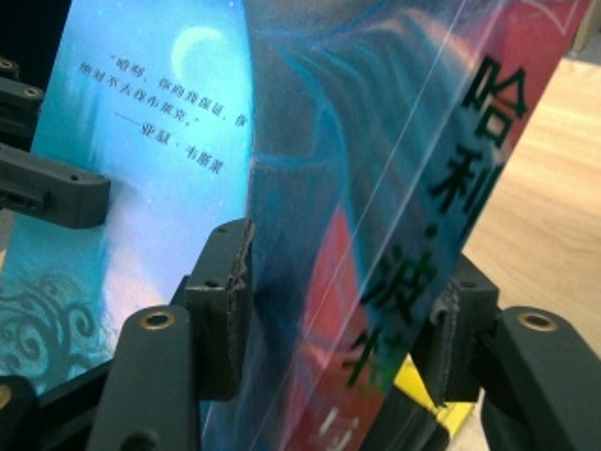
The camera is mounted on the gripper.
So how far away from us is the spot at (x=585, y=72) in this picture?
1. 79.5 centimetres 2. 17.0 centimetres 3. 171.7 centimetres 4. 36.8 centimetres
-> 4
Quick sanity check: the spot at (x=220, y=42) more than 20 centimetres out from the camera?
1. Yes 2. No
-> 2
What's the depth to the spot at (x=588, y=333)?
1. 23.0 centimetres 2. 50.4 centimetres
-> 1
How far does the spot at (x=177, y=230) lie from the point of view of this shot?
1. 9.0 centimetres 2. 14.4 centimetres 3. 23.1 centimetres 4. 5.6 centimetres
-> 2
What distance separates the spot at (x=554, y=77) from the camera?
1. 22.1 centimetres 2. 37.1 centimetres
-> 2
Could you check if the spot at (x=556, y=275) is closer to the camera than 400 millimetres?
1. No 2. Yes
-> 2
